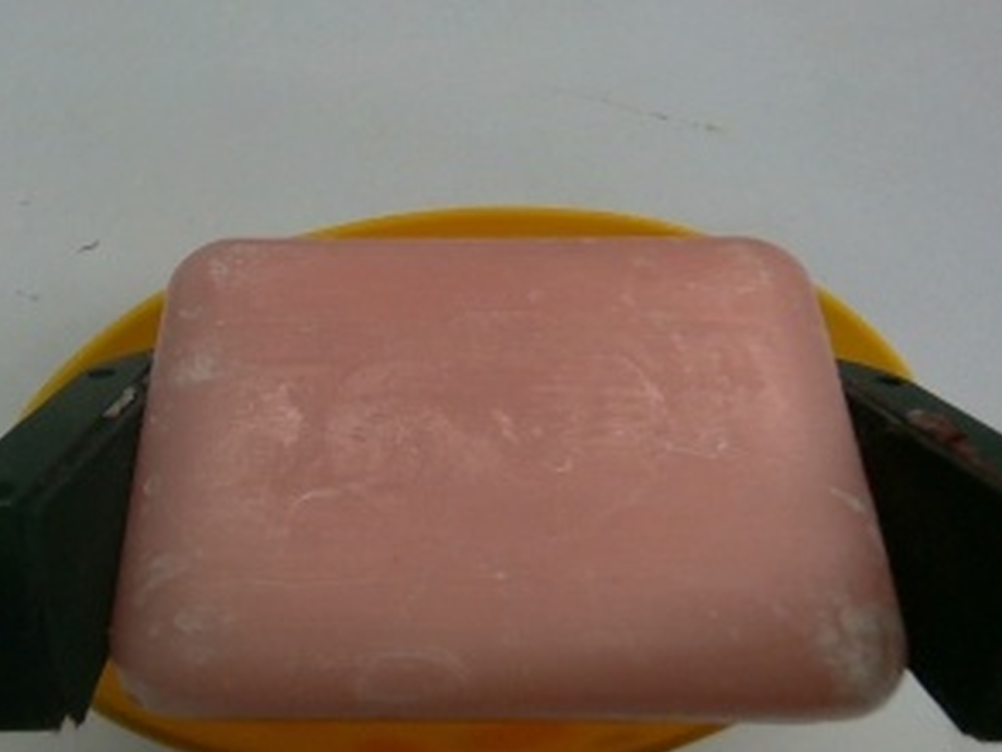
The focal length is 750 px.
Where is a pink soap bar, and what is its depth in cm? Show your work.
Location: (501, 511)
Edges: (138, 480), (863, 480)
Span in pixels = 863 − 138 = 725 px
Physical span ≈ 7.2 cm
Distance from the camera = focal length × physical span ÷ span in pixels = 750 × 7.2 ÷ 725 = 7.4 cm
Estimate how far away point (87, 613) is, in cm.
6.9
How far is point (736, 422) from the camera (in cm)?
7.4
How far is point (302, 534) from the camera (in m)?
0.07
